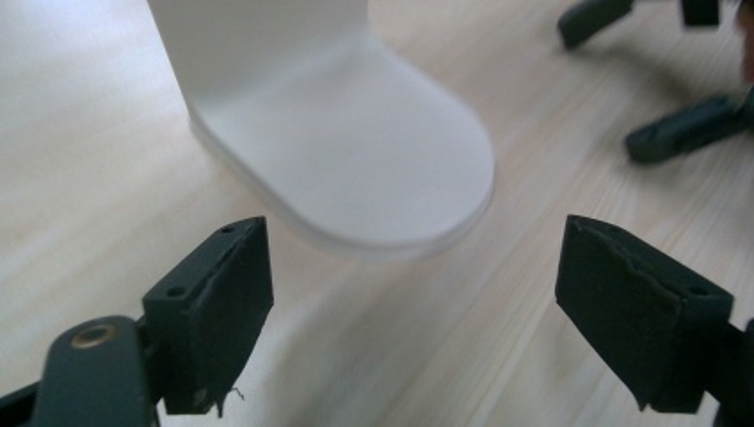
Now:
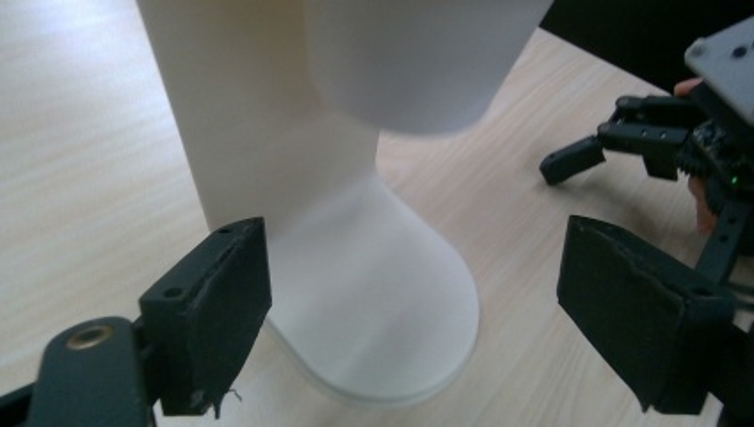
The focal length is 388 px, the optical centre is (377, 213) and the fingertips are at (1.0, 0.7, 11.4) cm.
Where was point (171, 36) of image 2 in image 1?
out of view
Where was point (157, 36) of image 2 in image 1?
out of view
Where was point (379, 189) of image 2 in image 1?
[377, 48]
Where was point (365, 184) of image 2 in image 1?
[358, 42]
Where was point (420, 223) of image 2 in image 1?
[425, 78]
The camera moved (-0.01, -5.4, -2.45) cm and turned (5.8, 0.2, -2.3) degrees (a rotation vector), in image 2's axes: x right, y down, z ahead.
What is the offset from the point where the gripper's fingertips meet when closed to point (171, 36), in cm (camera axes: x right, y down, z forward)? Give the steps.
Same point in image 1: out of view, so can't triangulate
Depth by eye ≈ 12.0 cm
Right of the camera = (x − centre x) × depth / focal length = (171 − 377) × 12.0 / 388 = -6.4 cm
Down from the camera = (y − centre y) × depth / focal length = (36 − 213) × 12.0 / 388 = -5.5 cm
From the fingertips = (right, down, depth) − fingertips = (-6.4, -5.5, 12.0) − (1.0, 0.7, 11.4) = (-7.4, -6.2, 0.6) cm
Between the fingers? no
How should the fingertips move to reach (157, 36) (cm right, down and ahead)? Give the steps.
Same point in image 1: out of view, so can't triangulate
Depth by eye ≈ 11.9 cm
Right of the camera = (x − centre x) × depth / focal length = (157 − 377) × 11.9 / 388 = -6.7 cm
Down from the camera = (y − centre y) × depth / focal length = (36 − 213) × 11.9 / 388 = -5.4 cm
From the fingertips = (right, down, depth) − fingertips = (-6.7, -5.4, 11.9) − (1.0, 0.7, 11.4) = (-7.7, -6.1, 0.5) cm
Between the fingers? no
